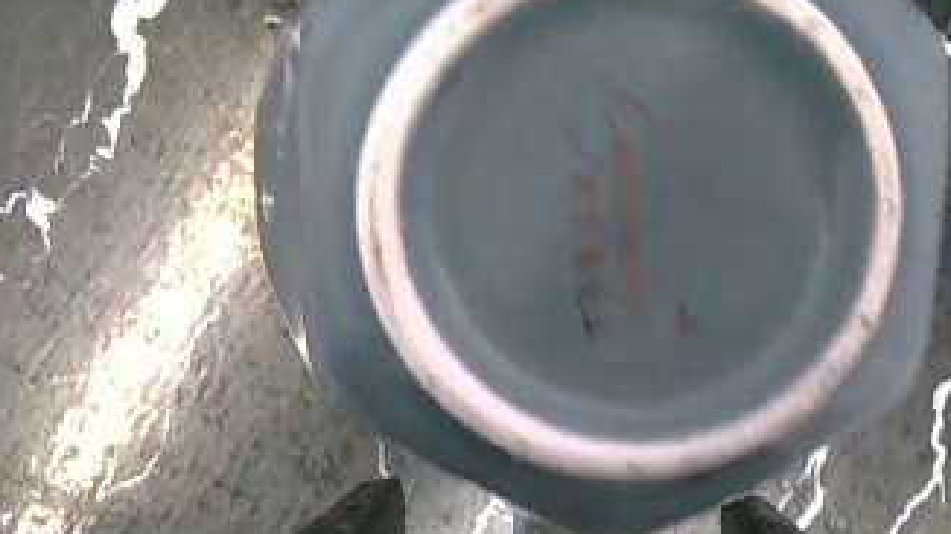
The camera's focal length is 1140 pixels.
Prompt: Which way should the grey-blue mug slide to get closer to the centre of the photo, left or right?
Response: Left.

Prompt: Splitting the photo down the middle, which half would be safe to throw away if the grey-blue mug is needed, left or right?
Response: Left.

